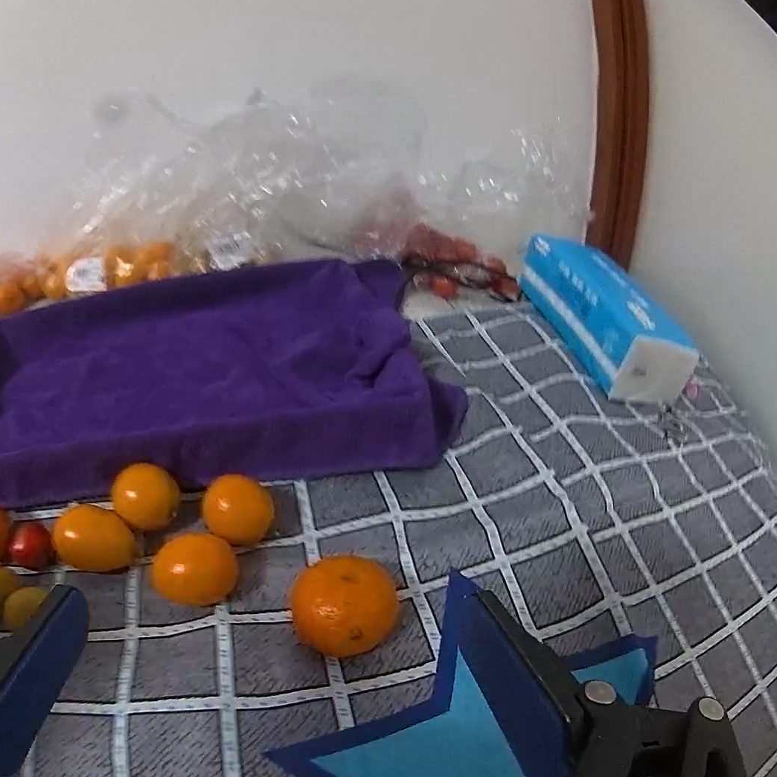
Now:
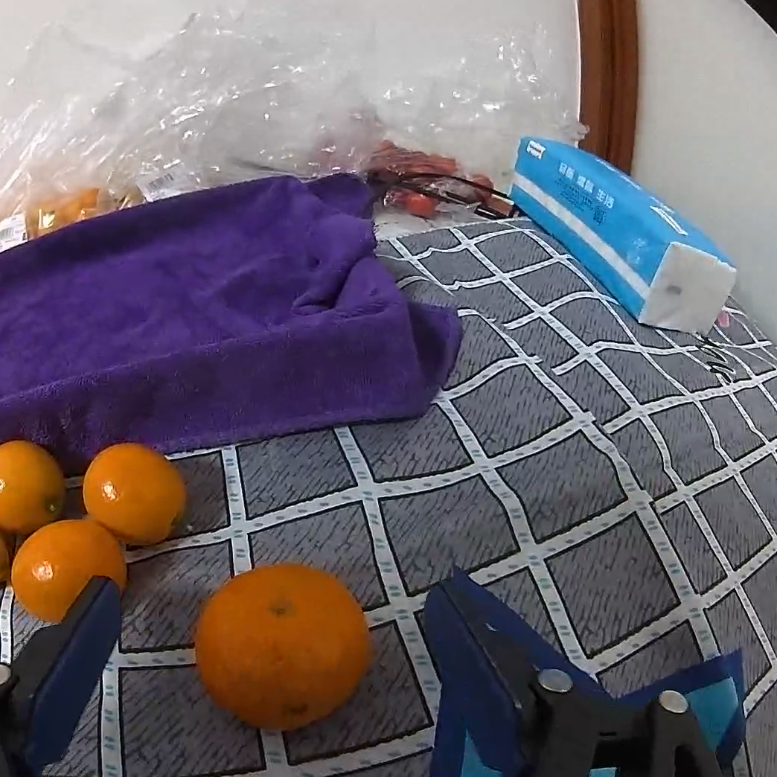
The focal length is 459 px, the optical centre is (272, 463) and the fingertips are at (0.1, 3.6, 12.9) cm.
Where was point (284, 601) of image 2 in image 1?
[351, 574]
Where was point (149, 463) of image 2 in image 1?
[251, 488]
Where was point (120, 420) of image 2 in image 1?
[223, 456]
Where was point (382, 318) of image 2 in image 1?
[411, 399]
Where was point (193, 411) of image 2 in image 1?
[278, 455]
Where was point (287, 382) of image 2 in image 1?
[345, 439]
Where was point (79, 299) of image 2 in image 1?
[163, 349]
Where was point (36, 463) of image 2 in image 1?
[162, 481]
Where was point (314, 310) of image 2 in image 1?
[362, 385]
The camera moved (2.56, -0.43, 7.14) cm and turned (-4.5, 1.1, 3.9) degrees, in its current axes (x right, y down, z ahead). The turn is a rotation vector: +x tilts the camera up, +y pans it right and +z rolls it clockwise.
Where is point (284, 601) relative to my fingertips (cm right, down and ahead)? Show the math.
In image 1: (351, 574)
Lens distortion: small
Without the rotation = (351, 574) rotated by (4.5, -1.1, -3.9) degrees = (347, 531)
Disparity in y = 531 - 601 = -70 px
Pixels from centre = 531 - 463 = 68 px
Depth = (focal length × move down - pixels from centre × move ahead) / disparity = (459 × (-0.43) - 68 × 7.14) / (-70) = (-197.37 - 485.52) / (-70) = -682.89 / (-70) = 9.8 cm
Right of the camera = (x - centre x) × depth / focal length = (284 - 272) × 9.8 / 459 = 0.3 cm
Down from the camera = (y - centre y) × depth / focal length = (601 - 463) × 9.8 / 459 = 2.9 cm
Offset = (right, down, depth) - fingertips = (0.3, 2.9, 9.8) - (0.1, 3.6, 12.9) = (0.2, -0.7, -3.1) cm
Is that point where the fingertips would close? maybe
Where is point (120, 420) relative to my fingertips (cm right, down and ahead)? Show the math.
In image 1: (223, 456)
Lens distortion: too large to triangulate
Depth ≈ 15.4 cm
Right of the camera ≈ -5.3 cm
Down from the camera ≈ -1.5 cm
Offset = (right, down, depth) - fingertips = (-5.3, -1.5, 15.4) - (0.1, 3.6, 12.9) = (-5.4, -5.1, 2.5) cm
Is that point where the fingertips would close? no
